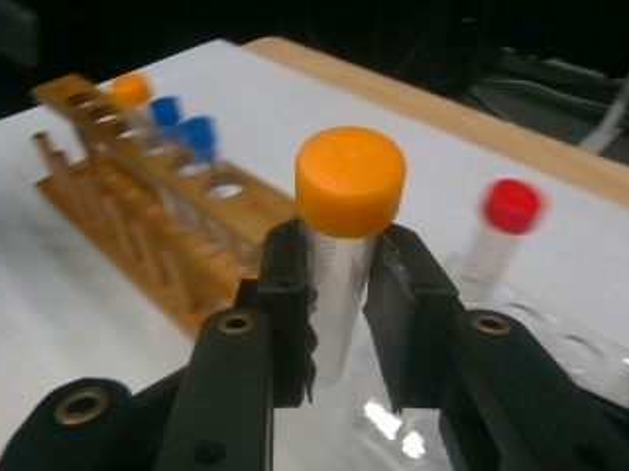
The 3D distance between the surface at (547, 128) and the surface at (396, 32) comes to 0.66 metres.
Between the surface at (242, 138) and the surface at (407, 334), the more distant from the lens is the surface at (242, 138).
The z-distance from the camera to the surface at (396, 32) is 1.45 metres.
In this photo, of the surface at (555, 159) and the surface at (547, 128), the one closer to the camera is the surface at (555, 159).
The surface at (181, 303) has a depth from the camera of 0.25 metres.
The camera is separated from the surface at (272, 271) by 0.08 metres.
